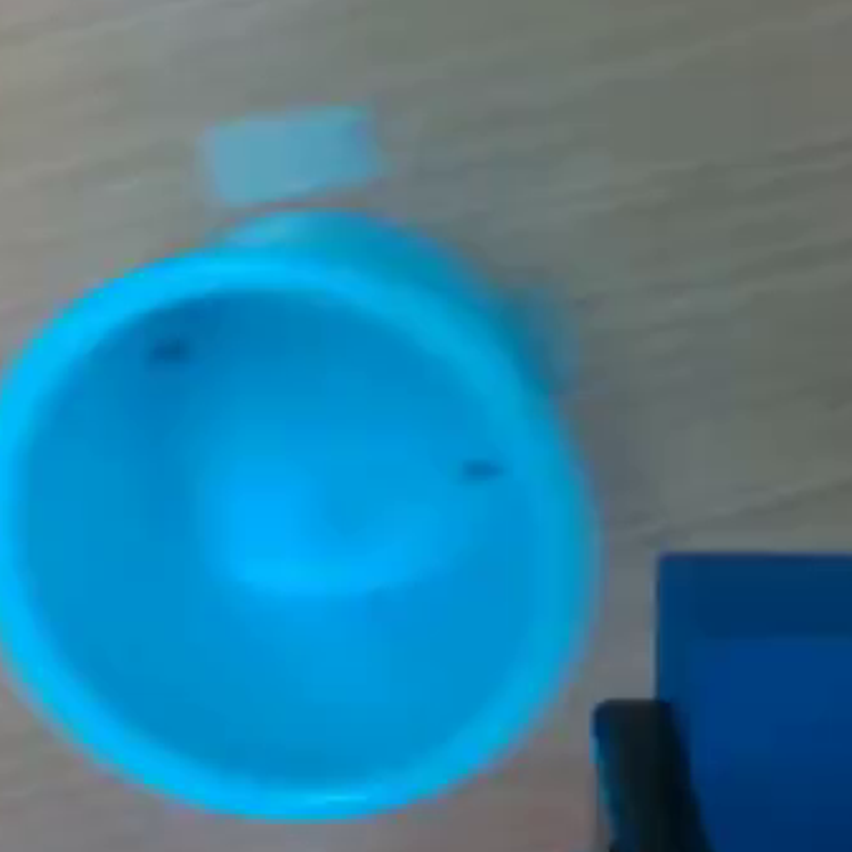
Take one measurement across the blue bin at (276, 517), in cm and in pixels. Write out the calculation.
Real span ≈ 9.9 cm
Edges: (164, 262), (387, 807)
Span in pixels = √((387 - 164)² + (807 - 262)²) = 589 px
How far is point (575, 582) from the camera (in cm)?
25.2
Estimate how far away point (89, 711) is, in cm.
26.6
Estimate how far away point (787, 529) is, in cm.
32.6
